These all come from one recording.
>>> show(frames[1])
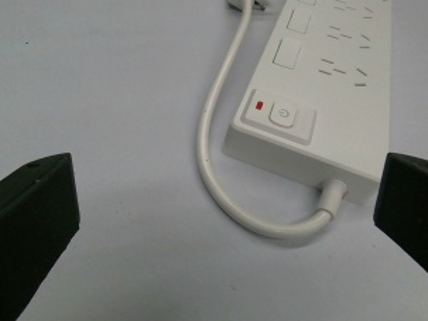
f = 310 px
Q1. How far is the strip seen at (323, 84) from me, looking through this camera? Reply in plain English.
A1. Relative to the camera, the strip seen at (323, 84) sits at a depth of 19.3 cm.

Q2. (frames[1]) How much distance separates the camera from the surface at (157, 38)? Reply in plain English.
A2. The scene depth at the surface at (157, 38) is 23.7 cm.

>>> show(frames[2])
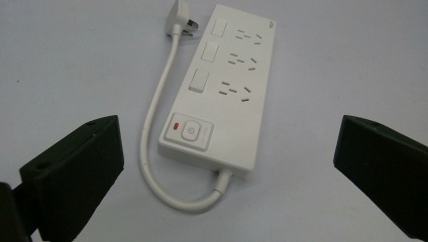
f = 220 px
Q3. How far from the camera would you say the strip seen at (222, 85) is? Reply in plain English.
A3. Seen from the camera, the strip seen at (222, 85) lies at a depth of 22.4 cm.

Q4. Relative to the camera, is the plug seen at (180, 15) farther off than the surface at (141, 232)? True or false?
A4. true

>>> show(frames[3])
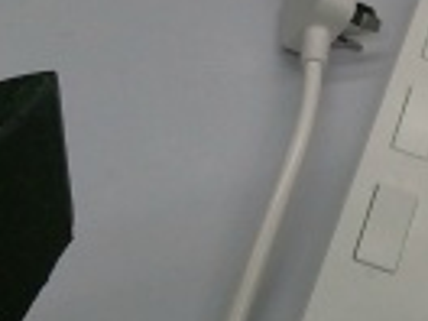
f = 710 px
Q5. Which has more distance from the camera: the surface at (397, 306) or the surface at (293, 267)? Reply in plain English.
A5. Between the surface at (397, 306) and the surface at (293, 267), the one that lies farther from the camera is the surface at (293, 267).

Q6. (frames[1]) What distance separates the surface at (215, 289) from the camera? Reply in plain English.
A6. From where the picture was taken, the surface at (215, 289) is about 13.9 cm away.

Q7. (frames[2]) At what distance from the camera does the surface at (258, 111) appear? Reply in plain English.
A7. The distance between the lens and the surface at (258, 111) is 21.5 cm.

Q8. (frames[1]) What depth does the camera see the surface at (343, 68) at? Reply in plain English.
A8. The z-distance from the camera to the surface at (343, 68) is 20.4 cm.

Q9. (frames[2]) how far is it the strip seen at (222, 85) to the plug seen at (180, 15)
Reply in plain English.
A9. In the real scene, the strip seen at (222, 85) and the plug seen at (180, 15) are separated by 10.4 cm, point to point.

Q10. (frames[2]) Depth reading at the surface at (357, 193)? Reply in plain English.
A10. The depth of the surface at (357, 193) is 21.6 cm.

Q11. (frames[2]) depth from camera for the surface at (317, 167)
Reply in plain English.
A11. From the lens, the surface at (317, 167) is about 22.3 cm away.

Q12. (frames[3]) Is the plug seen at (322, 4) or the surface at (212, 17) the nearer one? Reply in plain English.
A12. The nearer to the camera, of the plug seen at (322, 4) and the surface at (212, 17), is the plug seen at (322, 4).

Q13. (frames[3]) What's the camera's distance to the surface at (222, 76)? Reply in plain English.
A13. From the look of it, the surface at (222, 76) is 29.0 cm from the camera.

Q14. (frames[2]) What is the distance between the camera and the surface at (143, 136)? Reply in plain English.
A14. The distance between the camera and the surface at (143, 136) comes out to 20.0 cm.

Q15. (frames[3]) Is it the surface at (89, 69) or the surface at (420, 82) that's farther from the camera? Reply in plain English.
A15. Checking the surface at (89, 69) against the surface at (420, 82), the farther from the camera turns out to be the surface at (89, 69).

